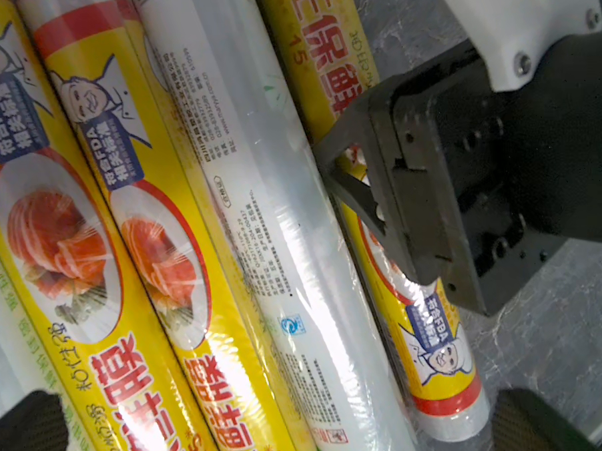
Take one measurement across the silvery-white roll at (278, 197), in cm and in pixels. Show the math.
Real size ~ 4.3 cm
Endpoints: (224, 218), (320, 182)
Apparent size = sqrt((320 - 224)**2 + (218 - 182)**2) = 103 px
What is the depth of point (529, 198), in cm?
13.2
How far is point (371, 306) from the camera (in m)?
0.227
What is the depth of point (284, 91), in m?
0.191
